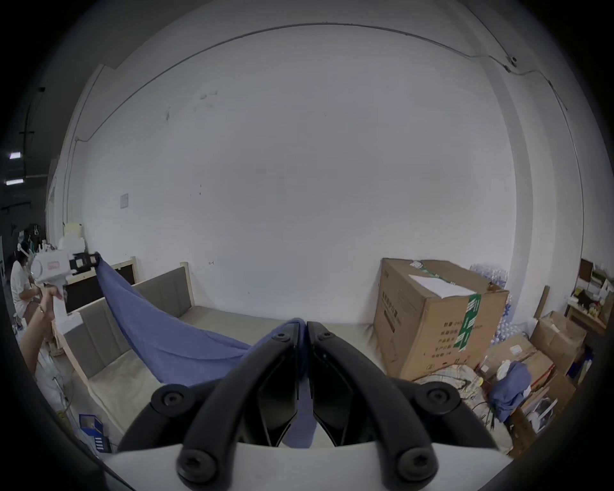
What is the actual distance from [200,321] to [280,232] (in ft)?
2.91

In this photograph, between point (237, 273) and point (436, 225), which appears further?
point (237, 273)

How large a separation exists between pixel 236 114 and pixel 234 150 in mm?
312

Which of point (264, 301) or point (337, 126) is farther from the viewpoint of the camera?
point (264, 301)

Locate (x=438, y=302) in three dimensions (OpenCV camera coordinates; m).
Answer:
(0.477, 0.205, 0.528)

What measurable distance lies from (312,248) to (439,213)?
91.5 cm

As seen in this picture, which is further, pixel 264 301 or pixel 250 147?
pixel 264 301

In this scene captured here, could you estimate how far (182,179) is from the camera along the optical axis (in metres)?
1.21

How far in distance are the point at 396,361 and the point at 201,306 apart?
1.49 metres

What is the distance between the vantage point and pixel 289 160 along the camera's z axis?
109.6 centimetres

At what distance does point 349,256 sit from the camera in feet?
3.79

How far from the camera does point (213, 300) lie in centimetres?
134.3

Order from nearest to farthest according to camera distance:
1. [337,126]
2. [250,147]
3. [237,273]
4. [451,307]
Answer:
[451,307]
[337,126]
[250,147]
[237,273]

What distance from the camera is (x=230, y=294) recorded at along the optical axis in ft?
4.30

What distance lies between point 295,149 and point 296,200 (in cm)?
34.7

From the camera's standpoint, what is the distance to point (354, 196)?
3.559ft

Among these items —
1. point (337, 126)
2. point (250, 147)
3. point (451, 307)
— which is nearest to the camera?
point (451, 307)

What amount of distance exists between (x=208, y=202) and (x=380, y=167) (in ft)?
4.04

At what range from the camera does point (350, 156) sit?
1.04 metres

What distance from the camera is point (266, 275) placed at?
1.24 m

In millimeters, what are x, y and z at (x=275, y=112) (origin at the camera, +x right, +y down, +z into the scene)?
(-222, -946, 1047)

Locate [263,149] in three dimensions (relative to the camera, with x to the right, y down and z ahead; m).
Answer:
(-0.294, -0.655, 1.102)

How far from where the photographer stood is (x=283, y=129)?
1.06 metres
